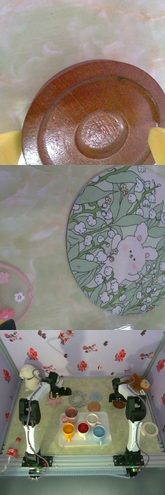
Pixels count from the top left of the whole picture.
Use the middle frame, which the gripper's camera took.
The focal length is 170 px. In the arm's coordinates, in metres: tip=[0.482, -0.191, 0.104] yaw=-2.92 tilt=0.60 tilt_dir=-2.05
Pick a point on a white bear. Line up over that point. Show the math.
White bear: at (127, 241)
Spot straight below the gripper: (62, 289)
Offset right in the image ≈ 0.076 m
Offset up in the image ≈ 0.052 m
Image right, in the arm's axes = (cos(yaw), sin(yaw)) = (cos(-2.92), sin(-2.92)) = (-0.976, -0.220)
Image up, in the arm's axes = (-sin(yaw), cos(yaw)) = (0.220, -0.976)
Move = offset right × image right + offset up × image up = 0.076 × (-0.976, -0.220) + 0.052 × (0.220, -0.976) = (-0.063, -0.067) m
New position = tip + move = (0.482, -0.191) + (-0.063, -0.067) = (0.419, -0.258) m
Length of the move = √((-0.063)² + (-0.067)²) = 0.092 m
Lined up before the move (within 0.02 m)? 0.092 ≥ 0.02, so no
